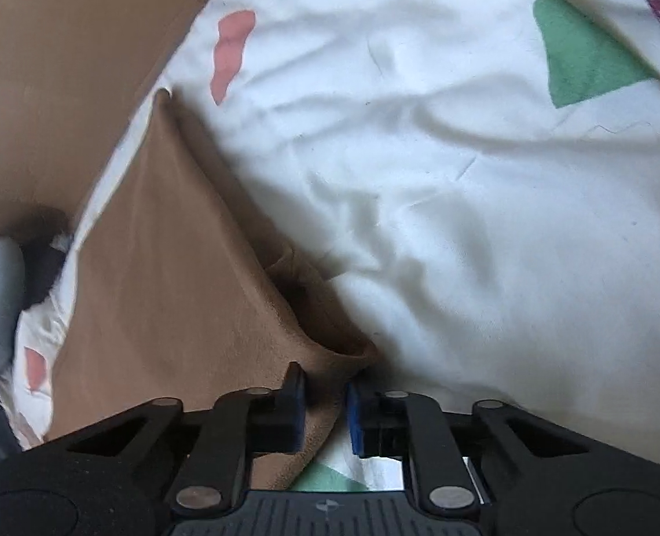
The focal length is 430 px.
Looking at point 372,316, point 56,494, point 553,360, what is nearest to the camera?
point 56,494

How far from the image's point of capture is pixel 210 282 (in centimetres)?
21.7

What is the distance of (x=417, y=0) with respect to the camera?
0.16m

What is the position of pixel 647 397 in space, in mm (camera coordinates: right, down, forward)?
(76, 31, 78)

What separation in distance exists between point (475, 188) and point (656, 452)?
96mm

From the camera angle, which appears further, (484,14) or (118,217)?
(118,217)

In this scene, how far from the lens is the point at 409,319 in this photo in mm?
141

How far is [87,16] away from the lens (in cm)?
32.7

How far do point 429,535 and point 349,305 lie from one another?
4.62 inches

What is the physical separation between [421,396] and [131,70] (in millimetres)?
489

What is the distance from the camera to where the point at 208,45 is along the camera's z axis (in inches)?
12.18

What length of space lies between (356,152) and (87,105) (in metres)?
0.46

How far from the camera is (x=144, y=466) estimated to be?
6.3cm

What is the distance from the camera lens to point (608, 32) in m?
0.09

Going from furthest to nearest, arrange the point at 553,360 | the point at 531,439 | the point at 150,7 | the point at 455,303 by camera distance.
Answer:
the point at 150,7 > the point at 455,303 > the point at 553,360 > the point at 531,439

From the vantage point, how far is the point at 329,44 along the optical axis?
0.657 feet

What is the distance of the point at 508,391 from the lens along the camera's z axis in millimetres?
111

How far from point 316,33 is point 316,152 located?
74mm

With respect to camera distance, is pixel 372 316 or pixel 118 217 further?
pixel 118 217

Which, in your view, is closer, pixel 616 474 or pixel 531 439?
pixel 616 474

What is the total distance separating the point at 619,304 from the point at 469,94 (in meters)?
0.09

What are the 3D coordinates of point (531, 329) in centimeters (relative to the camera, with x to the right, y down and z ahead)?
(5.6, 1.7, 10.9)

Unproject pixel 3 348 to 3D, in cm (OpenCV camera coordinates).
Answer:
(-59.0, 14.4, 59.4)
